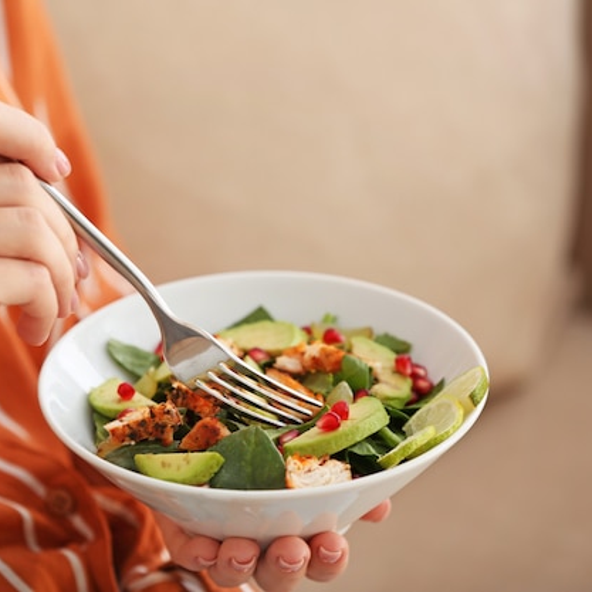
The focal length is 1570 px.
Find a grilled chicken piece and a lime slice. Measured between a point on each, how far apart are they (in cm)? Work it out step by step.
Grilled chicken piece: at (145, 425), depth ≈ 61.8 cm
Lime slice: at (437, 420), depth ≈ 61.4 cm
Gap in the image plane ≈ 11.4 cm
Depth gap = 61.8 − 61.4 = 0.4 cm
Distance = √(gap in the image plane² + depth gap²) = √(11.4² + 0.4²) = 11.4 cm
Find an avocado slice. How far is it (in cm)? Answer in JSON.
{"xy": [344, 433], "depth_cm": 60.0}
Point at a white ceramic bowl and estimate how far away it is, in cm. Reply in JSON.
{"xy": [217, 314], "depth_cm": 73.2}
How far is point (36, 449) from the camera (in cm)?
74.8
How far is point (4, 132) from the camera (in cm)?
57.3
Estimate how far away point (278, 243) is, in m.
0.912
